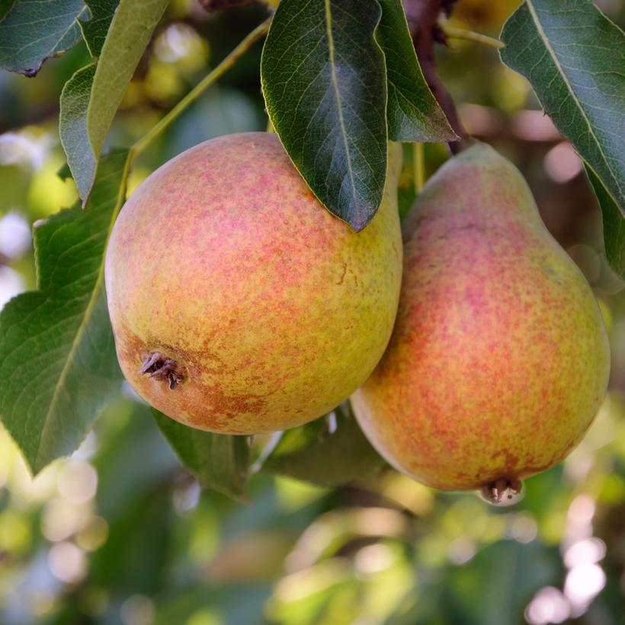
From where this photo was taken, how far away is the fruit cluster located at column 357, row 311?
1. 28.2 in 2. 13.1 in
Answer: 2
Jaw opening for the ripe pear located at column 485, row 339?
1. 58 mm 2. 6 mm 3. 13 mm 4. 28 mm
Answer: 1
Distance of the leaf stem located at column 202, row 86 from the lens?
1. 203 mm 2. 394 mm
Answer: 2
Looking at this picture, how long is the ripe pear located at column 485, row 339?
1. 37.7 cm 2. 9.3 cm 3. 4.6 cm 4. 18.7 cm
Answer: 2
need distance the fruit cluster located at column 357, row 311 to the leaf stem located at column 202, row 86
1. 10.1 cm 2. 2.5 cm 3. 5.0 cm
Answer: 1
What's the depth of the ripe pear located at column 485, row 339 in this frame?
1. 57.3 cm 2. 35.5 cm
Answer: 2
